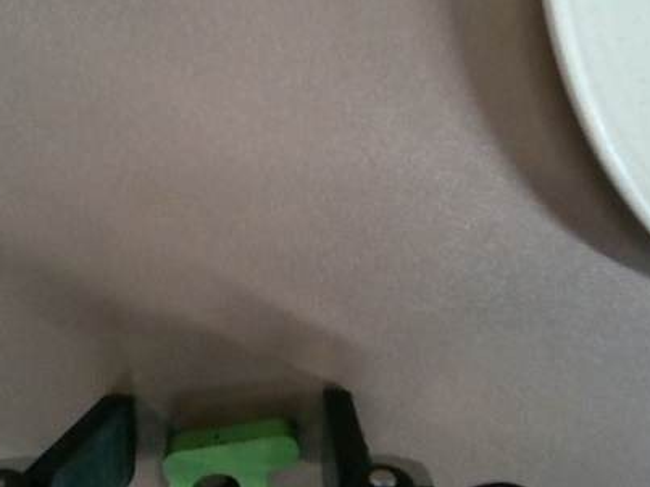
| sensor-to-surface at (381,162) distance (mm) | 144 |
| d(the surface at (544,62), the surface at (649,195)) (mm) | 38 |
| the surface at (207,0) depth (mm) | 129 |
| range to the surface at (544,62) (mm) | 144 |
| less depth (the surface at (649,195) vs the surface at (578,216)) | surface at (649,195) |
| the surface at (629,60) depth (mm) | 139 |
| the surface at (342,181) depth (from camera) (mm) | 144 |
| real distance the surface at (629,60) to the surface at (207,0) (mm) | 92 |
